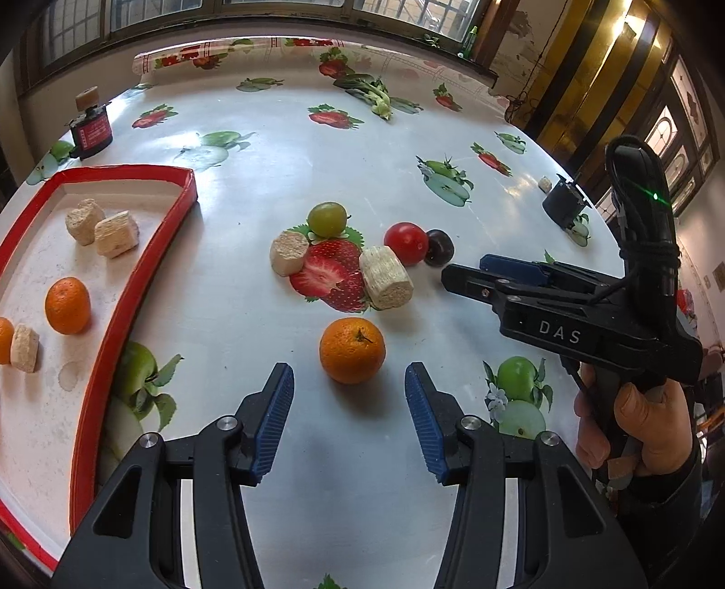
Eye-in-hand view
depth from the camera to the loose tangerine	13.2 centimeters.
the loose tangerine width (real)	3.4 centimeters.
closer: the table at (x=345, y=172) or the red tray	The red tray.
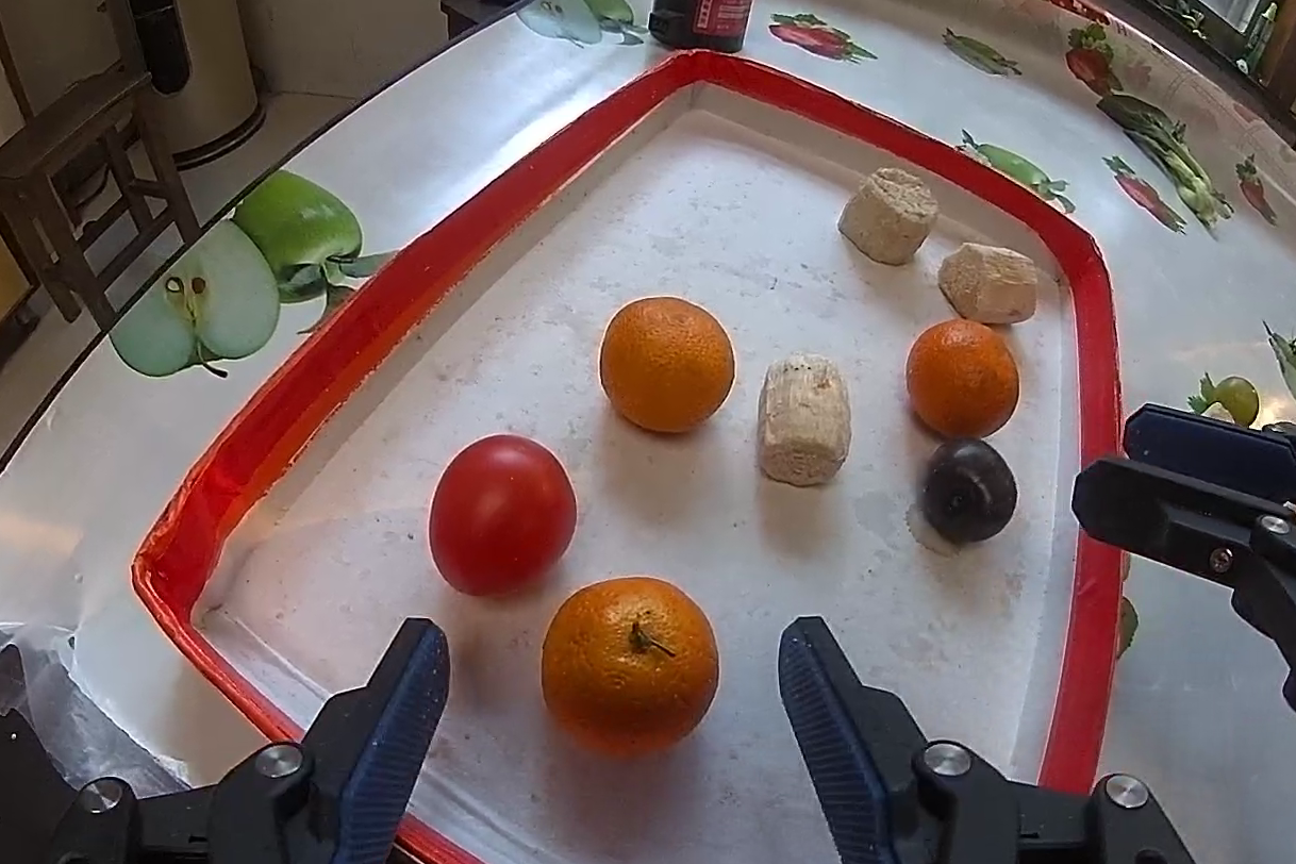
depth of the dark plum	15.1 centimeters.
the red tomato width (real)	3.0 centimeters.
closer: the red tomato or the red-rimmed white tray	The red tomato.
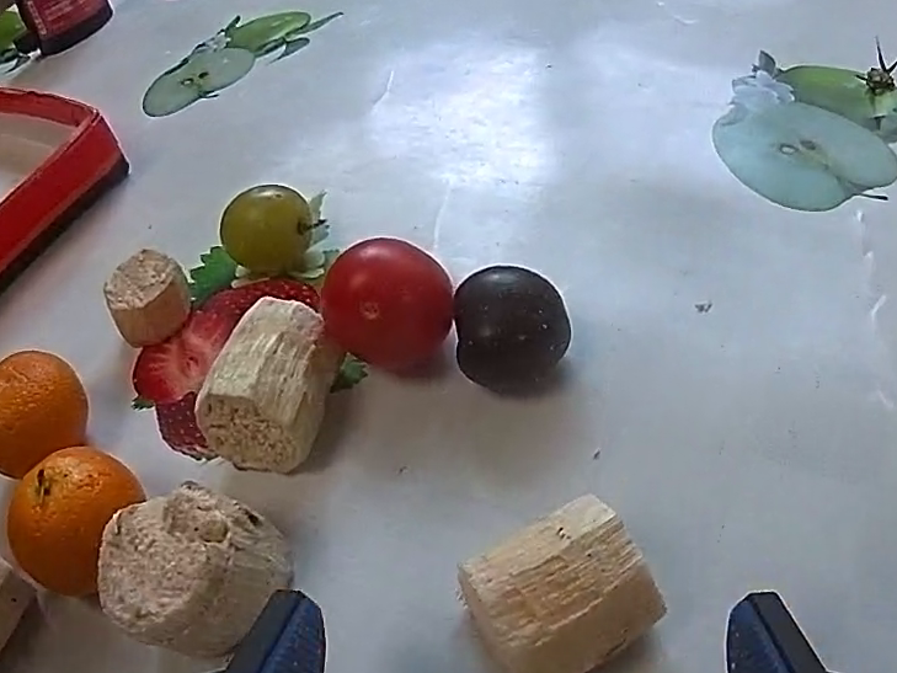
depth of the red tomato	16.5 centimeters.
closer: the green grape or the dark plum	The dark plum.
